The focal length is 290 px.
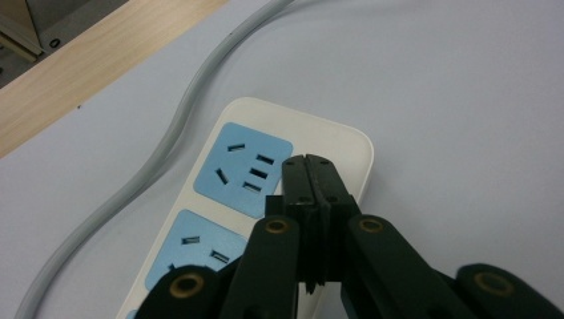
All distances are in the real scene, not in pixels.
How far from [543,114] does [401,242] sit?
122 millimetres

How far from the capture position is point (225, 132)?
12.9 cm

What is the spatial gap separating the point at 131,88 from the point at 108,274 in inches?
4.56

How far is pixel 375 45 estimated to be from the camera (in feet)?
0.531

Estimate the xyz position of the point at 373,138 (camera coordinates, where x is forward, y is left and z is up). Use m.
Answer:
(0.144, -0.046, 0.010)

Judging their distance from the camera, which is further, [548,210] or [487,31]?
[487,31]

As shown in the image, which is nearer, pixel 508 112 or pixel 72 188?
pixel 508 112

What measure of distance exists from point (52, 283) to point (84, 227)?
3.4 centimetres

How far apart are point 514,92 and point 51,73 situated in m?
0.332

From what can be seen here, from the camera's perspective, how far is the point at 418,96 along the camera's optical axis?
14.7 cm

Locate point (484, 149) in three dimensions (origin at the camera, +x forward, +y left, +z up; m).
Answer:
(0.132, -0.094, 0.004)

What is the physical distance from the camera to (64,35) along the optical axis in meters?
1.362

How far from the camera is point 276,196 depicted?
92 millimetres

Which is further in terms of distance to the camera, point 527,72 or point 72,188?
point 72,188

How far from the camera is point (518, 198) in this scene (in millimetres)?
122

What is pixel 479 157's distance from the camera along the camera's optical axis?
5.16 inches

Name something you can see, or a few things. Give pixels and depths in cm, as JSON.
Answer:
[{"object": "blue socket panel", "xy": [242, 170], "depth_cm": 12.1}, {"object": "white power strip", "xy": [346, 142], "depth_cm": 11.6}]

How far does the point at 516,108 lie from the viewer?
0.443 ft
